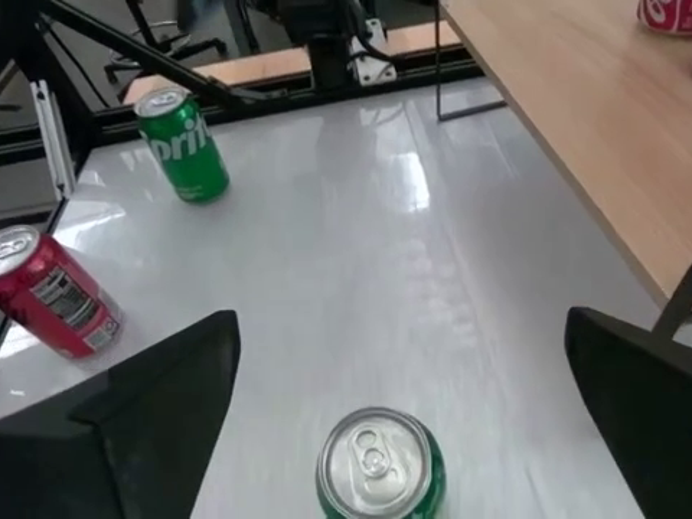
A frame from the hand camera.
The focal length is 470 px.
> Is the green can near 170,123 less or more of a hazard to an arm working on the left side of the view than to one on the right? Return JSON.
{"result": "more"}
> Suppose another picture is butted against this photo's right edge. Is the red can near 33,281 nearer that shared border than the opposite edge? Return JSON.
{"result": "no"}
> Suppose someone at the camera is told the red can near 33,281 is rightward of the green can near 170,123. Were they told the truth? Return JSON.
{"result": "no"}
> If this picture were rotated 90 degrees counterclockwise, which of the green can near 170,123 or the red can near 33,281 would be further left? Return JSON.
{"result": "the green can"}
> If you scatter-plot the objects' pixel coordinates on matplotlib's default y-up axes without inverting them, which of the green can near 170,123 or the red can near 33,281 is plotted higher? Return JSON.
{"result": "the red can"}
